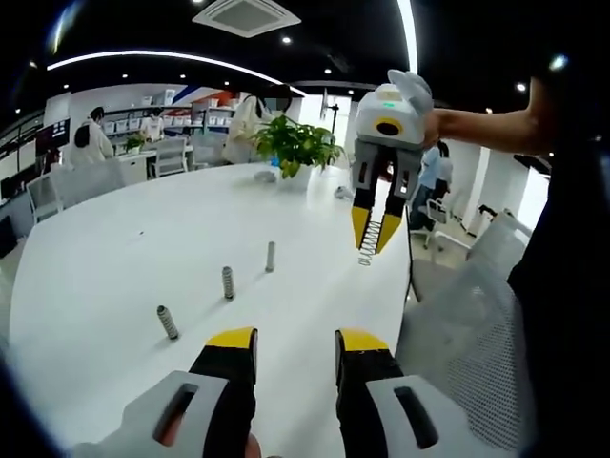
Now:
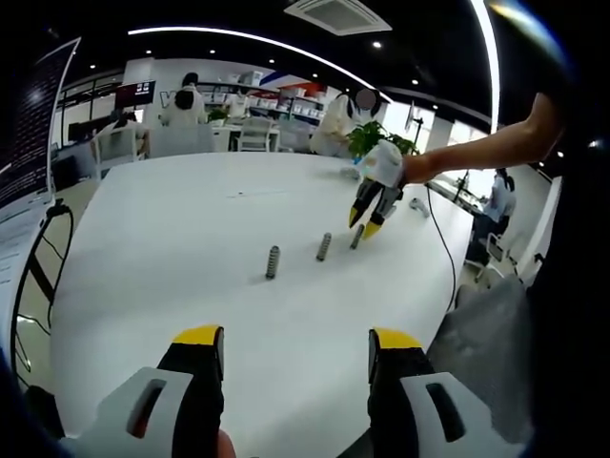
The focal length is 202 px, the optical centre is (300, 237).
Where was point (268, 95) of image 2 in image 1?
[181, 112]
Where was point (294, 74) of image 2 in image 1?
[206, 86]
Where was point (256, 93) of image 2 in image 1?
[170, 112]
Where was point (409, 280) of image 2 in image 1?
[347, 289]
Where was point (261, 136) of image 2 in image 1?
[177, 157]
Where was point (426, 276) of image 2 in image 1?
[368, 276]
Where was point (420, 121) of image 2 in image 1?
[336, 108]
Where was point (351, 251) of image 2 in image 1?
[268, 274]
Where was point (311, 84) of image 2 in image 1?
[223, 93]
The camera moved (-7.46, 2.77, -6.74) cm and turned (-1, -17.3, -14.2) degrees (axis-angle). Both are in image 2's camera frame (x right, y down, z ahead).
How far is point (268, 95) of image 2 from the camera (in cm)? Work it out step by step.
In image 1: (181, 112)
Lens distortion: too large to triangulate
Estimated depth ≈ 459.6 cm
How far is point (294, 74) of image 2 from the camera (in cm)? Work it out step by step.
In image 1: (206, 86)
Lens distortion: too large to triangulate
Estimated depth ≈ 454.4 cm
